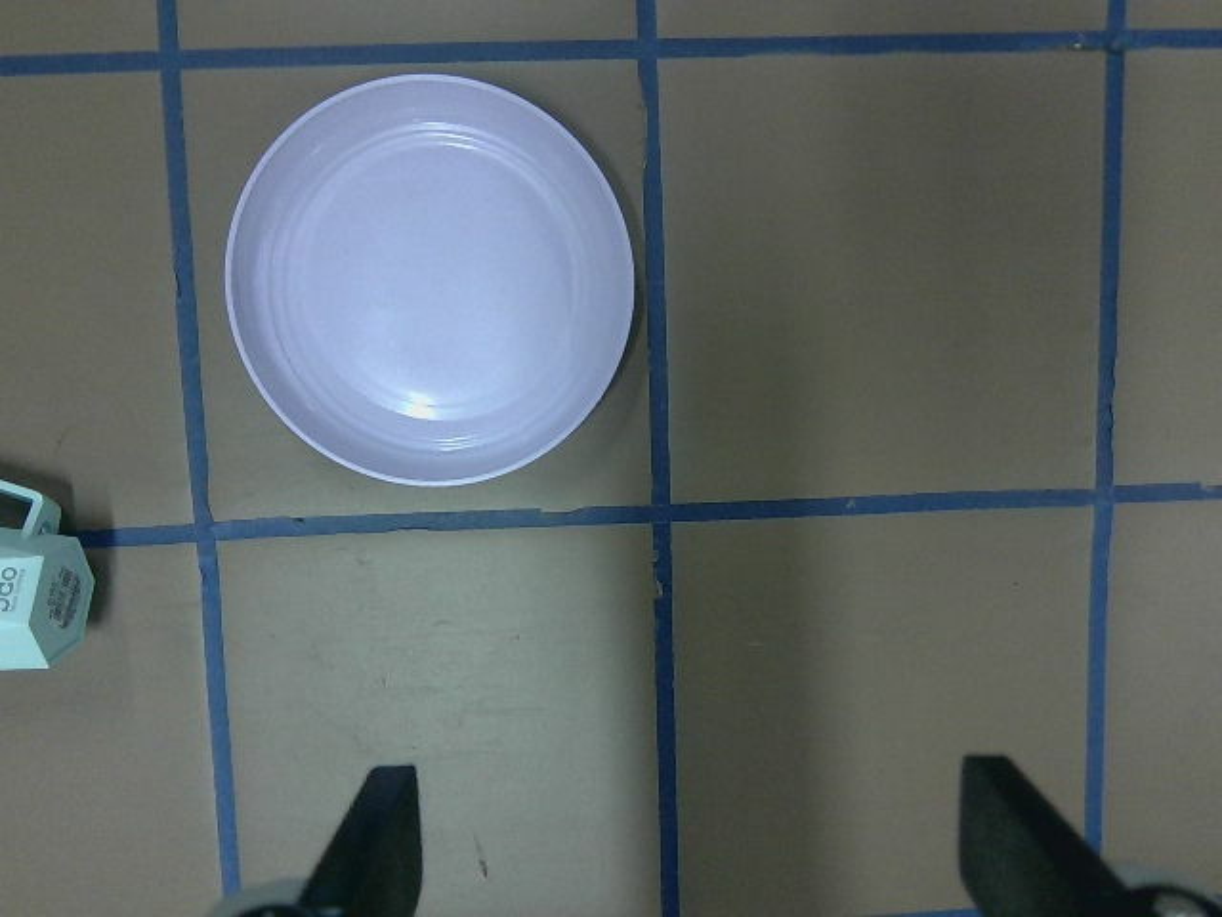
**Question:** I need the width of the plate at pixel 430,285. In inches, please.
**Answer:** 7.9 in.

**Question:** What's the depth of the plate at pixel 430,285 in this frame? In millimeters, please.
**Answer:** 454 mm.

